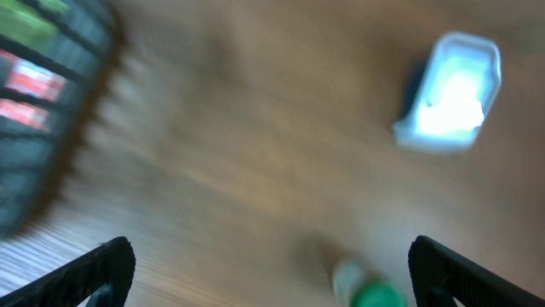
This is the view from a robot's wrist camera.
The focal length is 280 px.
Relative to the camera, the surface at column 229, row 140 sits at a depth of 380 mm.
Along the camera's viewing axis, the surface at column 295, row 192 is 392 mm out.
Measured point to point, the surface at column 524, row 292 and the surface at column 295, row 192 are 334 mm apart.
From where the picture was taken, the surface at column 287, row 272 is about 391 mm away.
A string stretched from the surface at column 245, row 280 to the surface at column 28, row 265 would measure 278 mm.
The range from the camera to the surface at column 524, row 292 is 60 mm.
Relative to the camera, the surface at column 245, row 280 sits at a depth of 384 mm.
